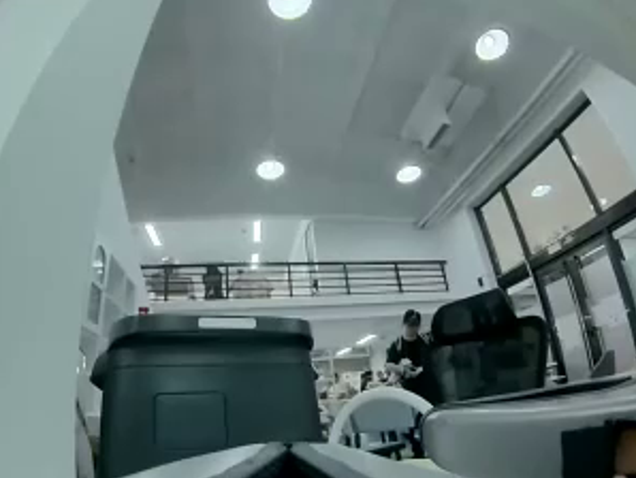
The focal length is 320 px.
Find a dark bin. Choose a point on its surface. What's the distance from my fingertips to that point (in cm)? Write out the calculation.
Where the fingertips would meet: pixel (307, 437), depth ≈ 11.0 cm
Dark bin: pixel (203, 387), depth ≈ 66.7 cm
Ahead = object depth - fingertip depth = 66.7 - 11.0 = 55.7 cm
Right of the fingertips ≈ -18.3 cm
Down from the fingertips ≈ 15.8 cm
Total distance = sqrt(ahead^2 + right^2 + down^2) = sqrt(55.7^2 + (-18.3)^2 + 15.8^2) = 60.7 cm
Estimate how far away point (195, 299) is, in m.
5.837
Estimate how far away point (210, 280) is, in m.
6.042
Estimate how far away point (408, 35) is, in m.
3.637
